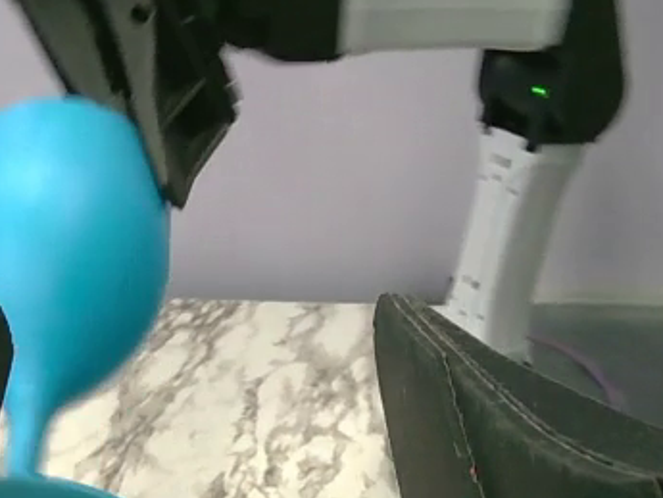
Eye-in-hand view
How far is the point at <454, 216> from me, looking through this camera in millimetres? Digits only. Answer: 949
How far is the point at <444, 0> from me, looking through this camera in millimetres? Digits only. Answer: 471
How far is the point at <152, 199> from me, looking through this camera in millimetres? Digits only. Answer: 250
